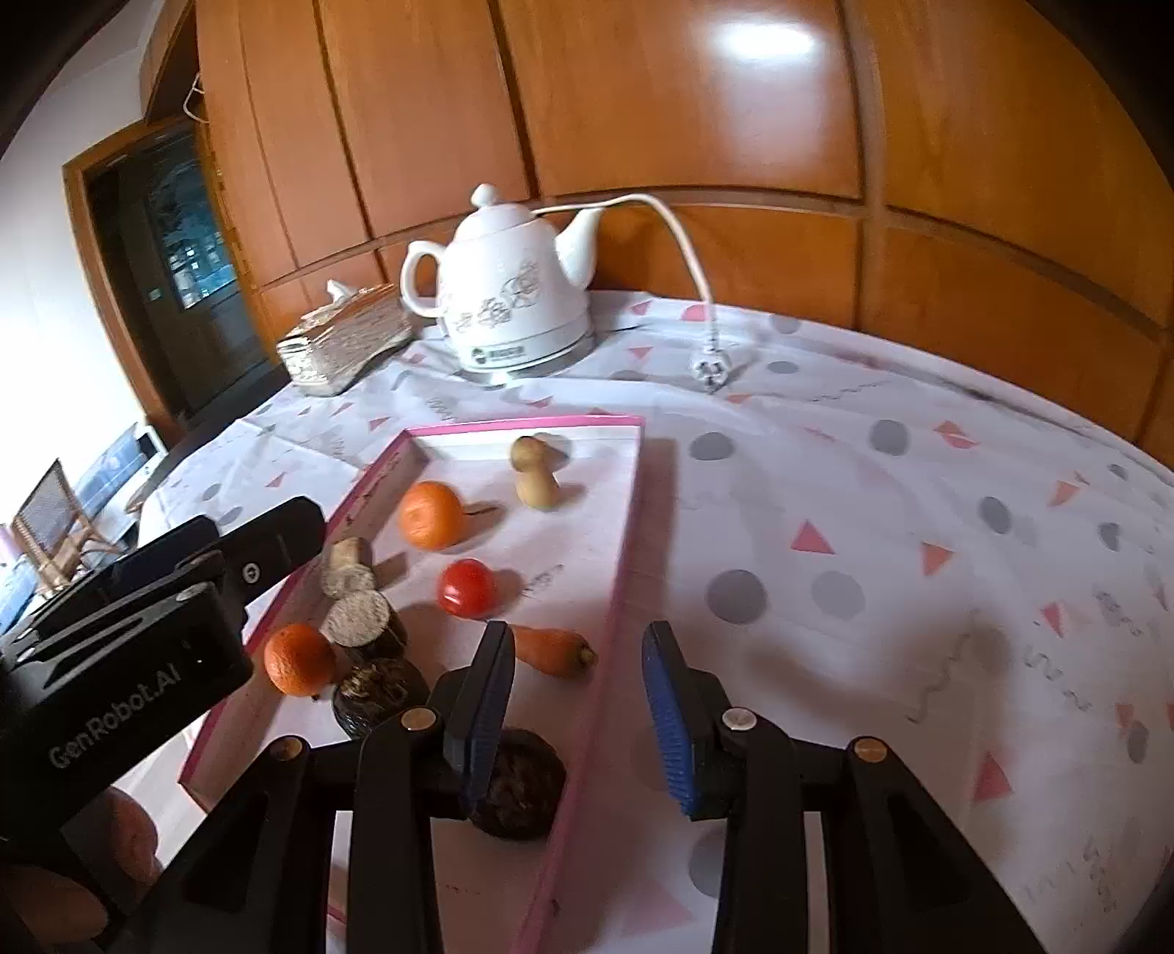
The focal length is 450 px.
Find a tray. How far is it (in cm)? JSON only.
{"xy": [556, 564], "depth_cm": 23.8}
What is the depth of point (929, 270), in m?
0.274
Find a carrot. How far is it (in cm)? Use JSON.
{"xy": [560, 654], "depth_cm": 17.4}
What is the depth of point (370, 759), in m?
0.065
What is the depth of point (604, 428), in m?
0.286
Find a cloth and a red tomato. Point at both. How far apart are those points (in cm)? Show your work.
Cloth: pixel (894, 544), depth ≈ 21.2 cm
Red tomato: pixel (467, 591), depth ≈ 21.0 cm
Gap across the image ≈ 23.6 cm
Depth gap = 21.2 − 21.0 = 0.2 cm
Total distance = √(gap across the image² + depth gap²) = √(23.6² + 0.2²) = 23.6 cm
